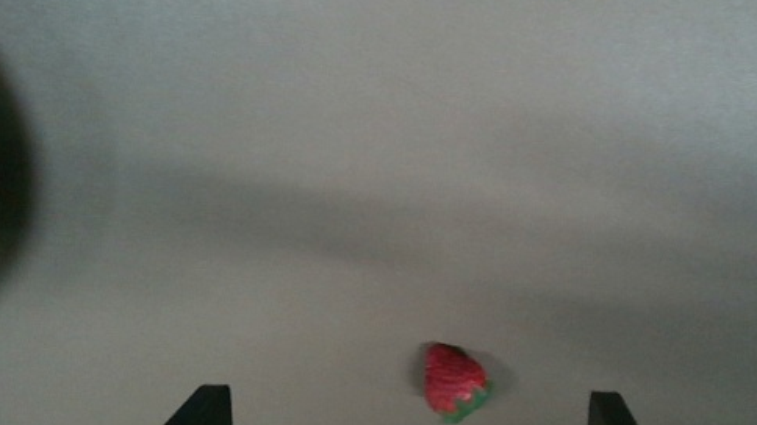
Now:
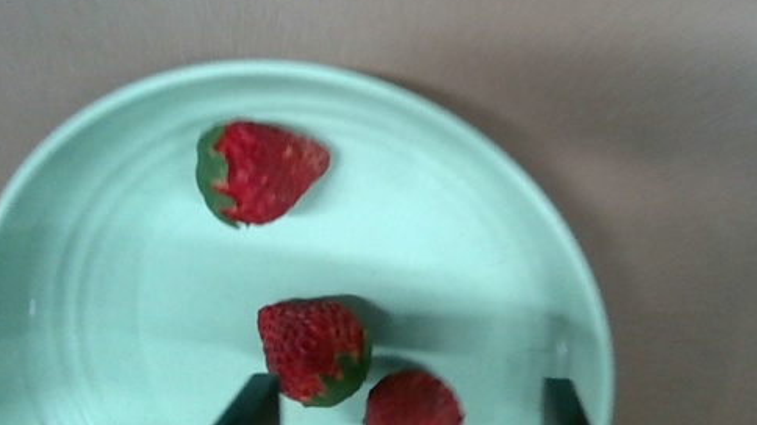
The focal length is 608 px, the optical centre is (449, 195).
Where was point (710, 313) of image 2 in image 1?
[93, 135]
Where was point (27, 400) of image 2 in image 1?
out of view
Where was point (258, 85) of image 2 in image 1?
out of view
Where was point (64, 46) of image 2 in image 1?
out of view
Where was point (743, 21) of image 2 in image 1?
out of view
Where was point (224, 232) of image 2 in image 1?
out of view
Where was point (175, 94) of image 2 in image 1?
out of view
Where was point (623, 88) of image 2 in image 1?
out of view
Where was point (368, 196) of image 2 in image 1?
out of view
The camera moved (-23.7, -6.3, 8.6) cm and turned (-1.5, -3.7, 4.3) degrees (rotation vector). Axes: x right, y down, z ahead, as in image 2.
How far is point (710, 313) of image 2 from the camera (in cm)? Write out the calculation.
Match in image 1: (93, 135)
Lens distortion: small
With the camera's turn undone = (93, 135) rotated by (1.5, 3.7, -4.3) degrees = (139, 146)
Disparity in x = 139 − 710 = -571 px
Pixels from centre = 139 − 449 = -310 px
Depth = (focal length × move right − pixels from centre × move ahead) / disparity = (608 × (-23.7) − (-310) × 8.6) / (-571) = (-14409.6 − (-2666)) / (-571) = -11743.6 / (-571) = 20.6 cm
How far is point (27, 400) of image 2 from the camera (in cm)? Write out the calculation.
Match in image 1: out of view, so can't triangulate
Estimated depth ≈ 19.9 cm
